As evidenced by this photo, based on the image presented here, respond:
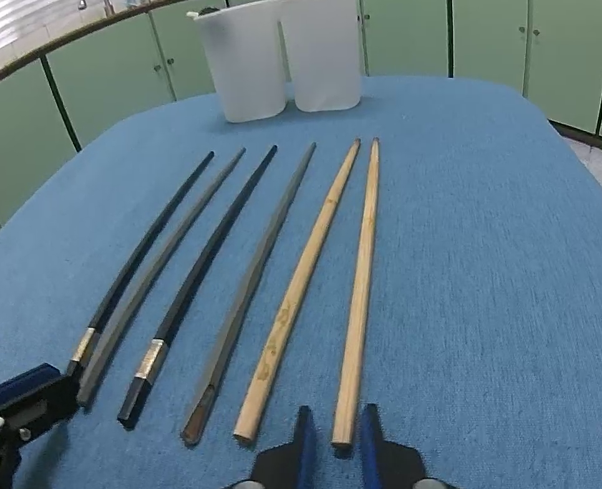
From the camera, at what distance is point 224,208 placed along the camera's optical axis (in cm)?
24.3

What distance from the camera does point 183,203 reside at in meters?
0.26

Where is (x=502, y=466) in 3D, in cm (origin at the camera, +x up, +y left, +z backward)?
(-6.6, -6.2, -9.1)

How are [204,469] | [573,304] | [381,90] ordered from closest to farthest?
[204,469] → [573,304] → [381,90]

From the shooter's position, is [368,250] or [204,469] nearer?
[204,469]

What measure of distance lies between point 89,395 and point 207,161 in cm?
21.5

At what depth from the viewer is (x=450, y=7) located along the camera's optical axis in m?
1.40

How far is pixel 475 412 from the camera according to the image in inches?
4.27

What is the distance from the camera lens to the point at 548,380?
0.362ft

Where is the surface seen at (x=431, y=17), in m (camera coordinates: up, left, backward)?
(1.094, -0.560, -1.495)

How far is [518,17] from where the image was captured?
4.026 feet

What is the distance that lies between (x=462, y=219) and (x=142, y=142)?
14.46 inches

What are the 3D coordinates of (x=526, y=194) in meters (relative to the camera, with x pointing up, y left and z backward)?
(0.036, -0.135, -0.204)

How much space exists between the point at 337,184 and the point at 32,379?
0.20 meters

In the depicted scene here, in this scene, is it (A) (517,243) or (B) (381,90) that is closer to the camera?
(A) (517,243)

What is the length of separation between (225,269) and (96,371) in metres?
0.08

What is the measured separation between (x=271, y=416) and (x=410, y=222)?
0.403ft

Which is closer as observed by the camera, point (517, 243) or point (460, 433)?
point (460, 433)

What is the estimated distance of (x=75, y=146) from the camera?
129.4 cm

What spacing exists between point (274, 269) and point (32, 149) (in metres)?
1.44

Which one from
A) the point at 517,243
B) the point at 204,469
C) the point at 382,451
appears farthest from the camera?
the point at 517,243

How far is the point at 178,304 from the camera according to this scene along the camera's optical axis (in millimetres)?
174

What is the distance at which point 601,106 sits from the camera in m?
1.20
